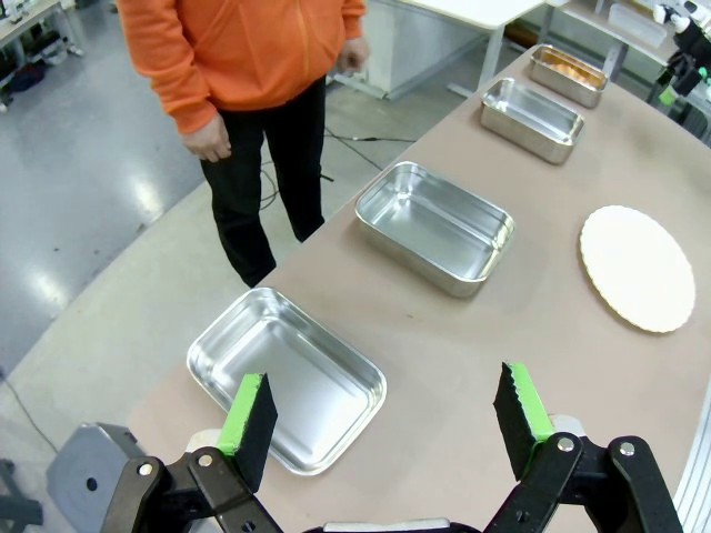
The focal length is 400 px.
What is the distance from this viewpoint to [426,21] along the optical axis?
2.03 m

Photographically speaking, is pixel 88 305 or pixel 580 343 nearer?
pixel 580 343

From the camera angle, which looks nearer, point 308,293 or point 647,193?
point 308,293

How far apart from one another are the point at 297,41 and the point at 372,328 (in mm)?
544

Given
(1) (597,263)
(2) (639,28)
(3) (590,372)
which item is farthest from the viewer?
(2) (639,28)

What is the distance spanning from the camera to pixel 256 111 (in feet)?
2.67

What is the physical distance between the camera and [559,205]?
56.9 centimetres

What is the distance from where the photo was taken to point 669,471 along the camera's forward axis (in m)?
0.35

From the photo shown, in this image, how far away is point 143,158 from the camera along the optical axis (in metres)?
1.94

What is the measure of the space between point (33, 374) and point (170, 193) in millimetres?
1077

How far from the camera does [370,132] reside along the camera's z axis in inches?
79.04

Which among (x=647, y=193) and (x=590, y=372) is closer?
(x=590, y=372)

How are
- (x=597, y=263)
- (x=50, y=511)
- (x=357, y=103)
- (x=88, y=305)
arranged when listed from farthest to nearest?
(x=357, y=103), (x=88, y=305), (x=50, y=511), (x=597, y=263)

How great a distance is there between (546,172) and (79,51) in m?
4.16

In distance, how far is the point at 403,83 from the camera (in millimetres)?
2241

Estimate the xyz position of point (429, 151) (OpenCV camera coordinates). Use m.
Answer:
(0.119, -0.195, 0.623)

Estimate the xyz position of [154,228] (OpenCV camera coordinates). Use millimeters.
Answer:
(-919, -203, 1689)

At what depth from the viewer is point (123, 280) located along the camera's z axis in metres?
1.54

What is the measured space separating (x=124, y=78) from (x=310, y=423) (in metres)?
3.12

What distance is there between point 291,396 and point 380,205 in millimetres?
272

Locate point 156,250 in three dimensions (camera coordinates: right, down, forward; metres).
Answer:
(-0.875, -0.097, 1.626)

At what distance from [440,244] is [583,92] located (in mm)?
540

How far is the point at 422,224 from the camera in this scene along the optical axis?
54.2 cm
